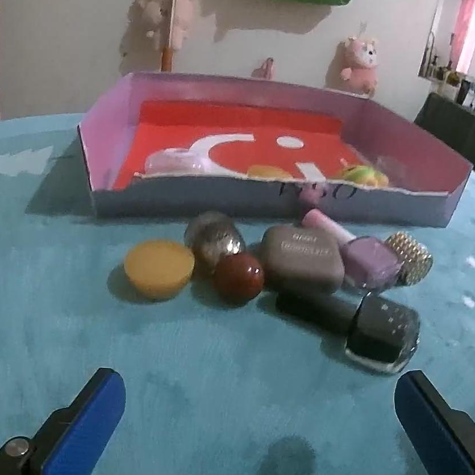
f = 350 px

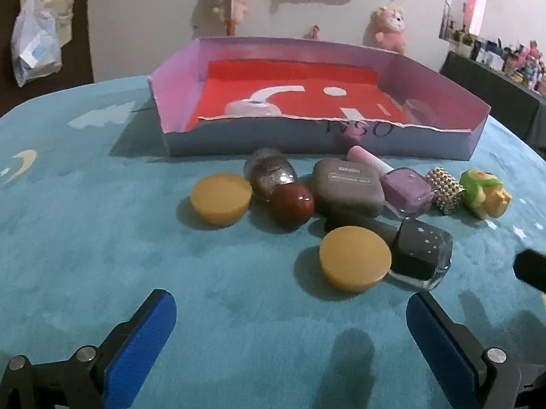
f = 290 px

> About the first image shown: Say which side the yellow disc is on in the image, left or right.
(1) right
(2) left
2
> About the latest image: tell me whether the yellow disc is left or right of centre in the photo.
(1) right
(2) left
1
